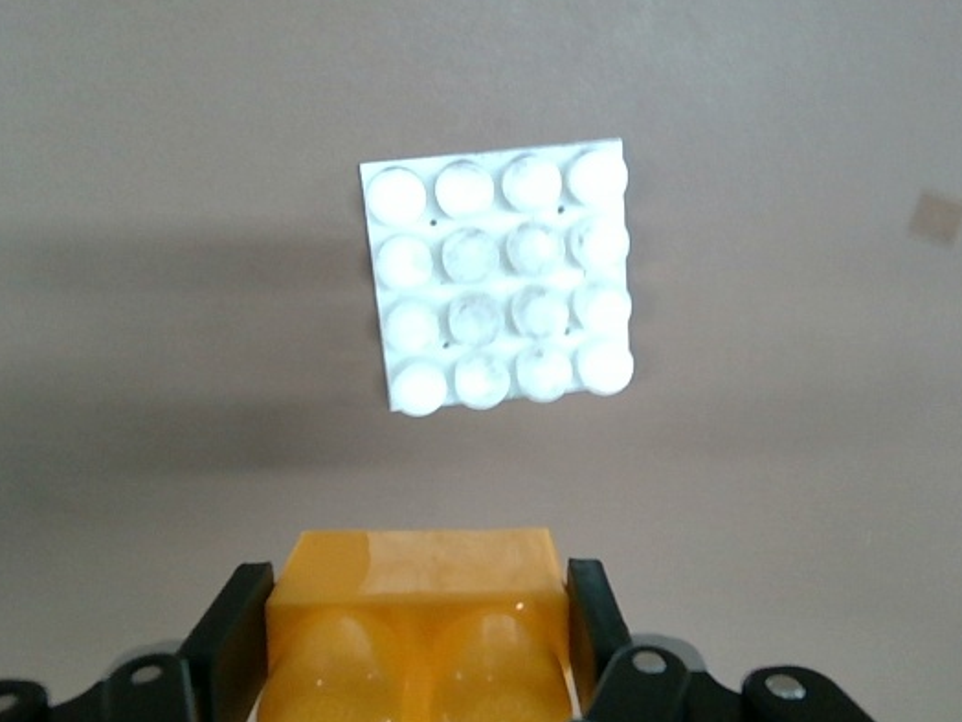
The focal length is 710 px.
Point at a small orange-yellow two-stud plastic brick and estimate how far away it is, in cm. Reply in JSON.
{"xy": [406, 634], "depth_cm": 14.5}
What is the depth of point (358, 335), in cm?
36.7
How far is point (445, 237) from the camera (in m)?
0.346
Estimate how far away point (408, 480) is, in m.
0.391
